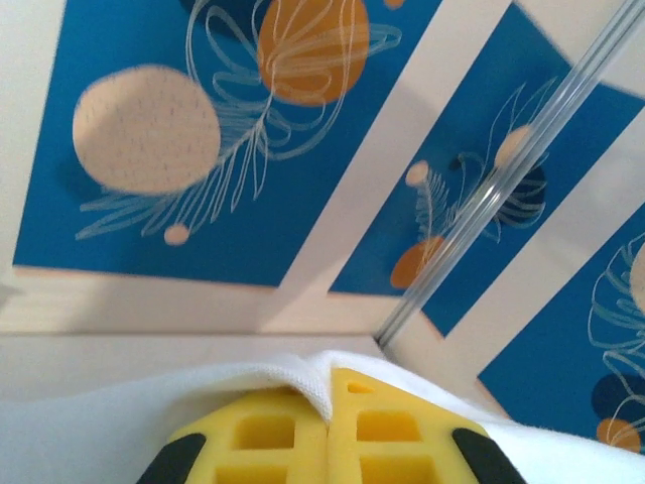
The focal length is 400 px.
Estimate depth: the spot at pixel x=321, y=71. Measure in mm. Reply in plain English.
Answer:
The spot at pixel x=321, y=71 has a depth from the camera of 537 mm.
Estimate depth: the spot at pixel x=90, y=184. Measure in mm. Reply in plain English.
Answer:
The spot at pixel x=90, y=184 has a depth from the camera of 490 mm.
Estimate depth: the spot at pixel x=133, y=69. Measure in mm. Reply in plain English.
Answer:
The spot at pixel x=133, y=69 has a depth from the camera of 435 mm.
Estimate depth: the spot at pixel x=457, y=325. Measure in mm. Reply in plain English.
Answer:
The spot at pixel x=457, y=325 has a depth from the camera of 913 mm.
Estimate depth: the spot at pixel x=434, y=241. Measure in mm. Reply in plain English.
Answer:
The spot at pixel x=434, y=241 has a depth from the camera of 913 mm.
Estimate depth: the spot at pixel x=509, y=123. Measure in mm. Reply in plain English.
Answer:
The spot at pixel x=509, y=123 has a depth from the camera of 778 mm.
